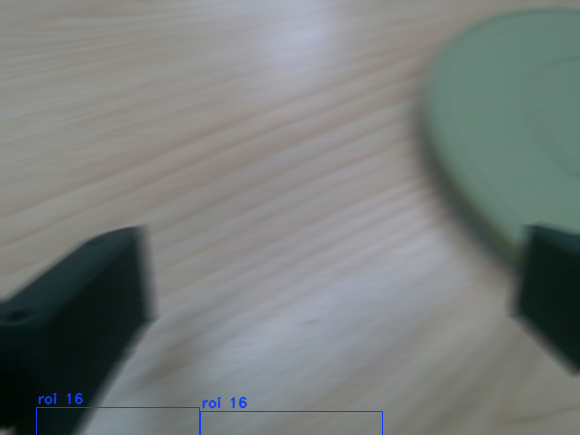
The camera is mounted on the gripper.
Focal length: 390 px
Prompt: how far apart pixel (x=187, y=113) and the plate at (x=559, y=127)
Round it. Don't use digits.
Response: Fourteen centimetres.

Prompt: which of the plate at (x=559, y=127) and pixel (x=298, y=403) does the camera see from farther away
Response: The plate at (x=559, y=127).

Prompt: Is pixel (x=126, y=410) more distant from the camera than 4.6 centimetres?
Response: Yes.

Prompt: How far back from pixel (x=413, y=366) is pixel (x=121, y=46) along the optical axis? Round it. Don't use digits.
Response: Seven centimetres.

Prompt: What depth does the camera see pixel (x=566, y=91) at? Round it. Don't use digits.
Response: Sixteen centimetres.

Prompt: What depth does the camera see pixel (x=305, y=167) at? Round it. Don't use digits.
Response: Fifteen centimetres.

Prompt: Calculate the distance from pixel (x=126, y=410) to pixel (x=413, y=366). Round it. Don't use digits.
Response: Eight centimetres.

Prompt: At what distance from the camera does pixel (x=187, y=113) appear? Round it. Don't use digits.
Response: Sixteen centimetres.

